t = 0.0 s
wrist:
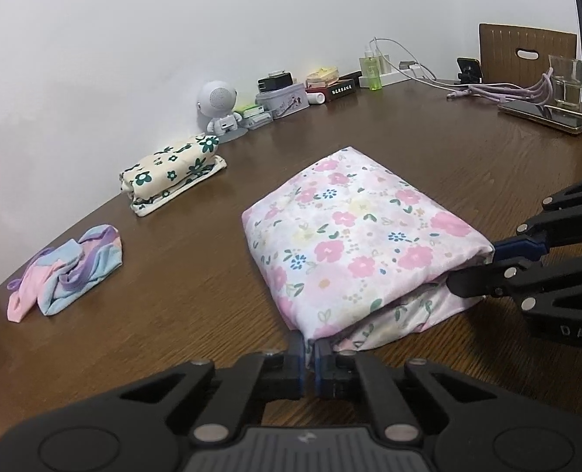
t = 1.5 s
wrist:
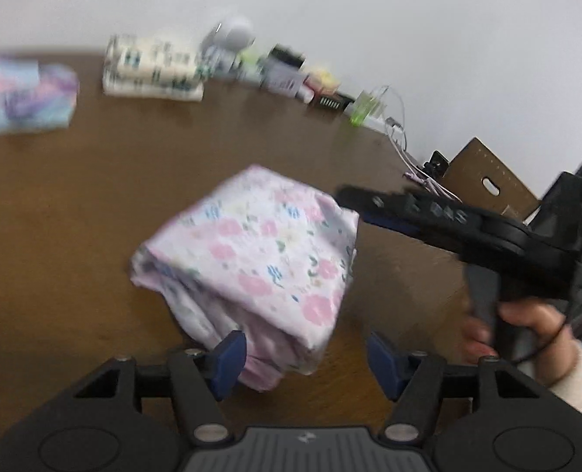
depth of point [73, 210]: 20 cm
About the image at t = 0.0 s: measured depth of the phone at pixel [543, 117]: 39 cm
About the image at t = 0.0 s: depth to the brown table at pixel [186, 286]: 26 cm
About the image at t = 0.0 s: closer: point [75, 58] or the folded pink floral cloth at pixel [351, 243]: the folded pink floral cloth at pixel [351, 243]
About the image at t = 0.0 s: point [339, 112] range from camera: 62 cm
